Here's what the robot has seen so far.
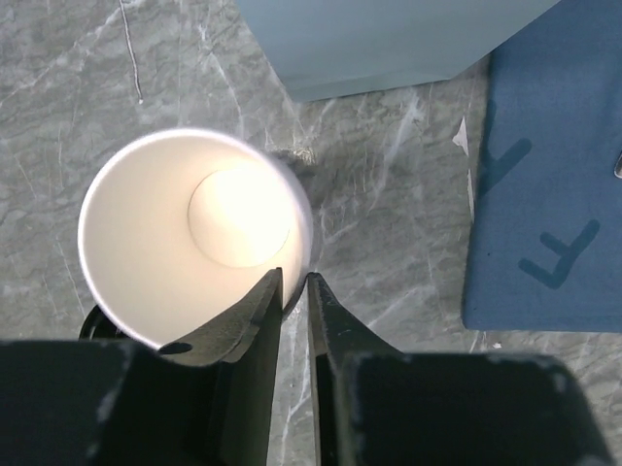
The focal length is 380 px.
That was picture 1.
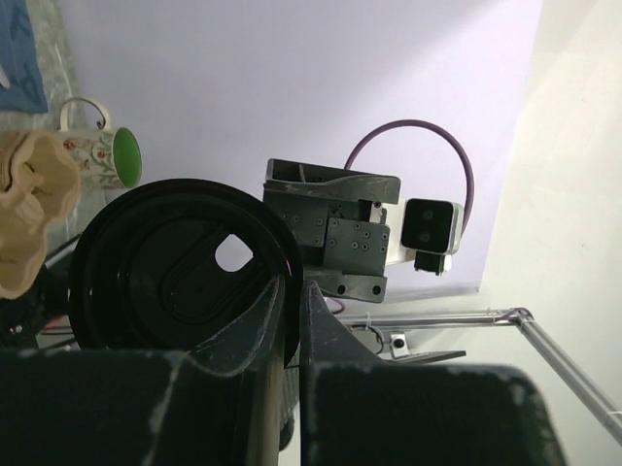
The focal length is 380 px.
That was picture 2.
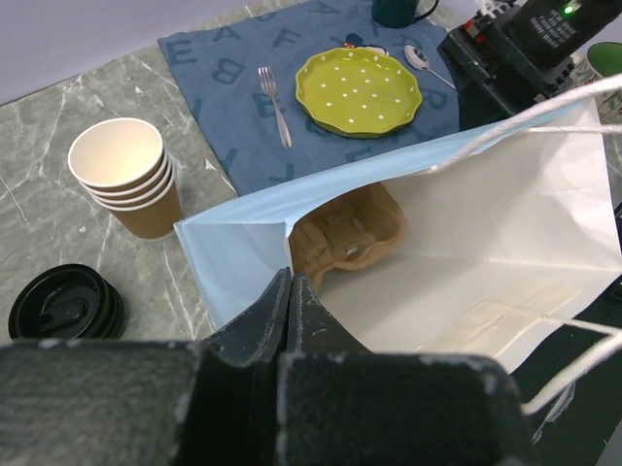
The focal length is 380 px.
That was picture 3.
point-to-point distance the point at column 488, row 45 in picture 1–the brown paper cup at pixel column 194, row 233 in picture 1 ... 176 millimeters
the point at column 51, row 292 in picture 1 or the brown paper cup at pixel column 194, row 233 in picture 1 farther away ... The point at column 51, row 292 in picture 1
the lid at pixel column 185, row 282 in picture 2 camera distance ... 159 millimeters
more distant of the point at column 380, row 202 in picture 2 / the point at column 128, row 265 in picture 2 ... The point at column 380, row 202 in picture 2
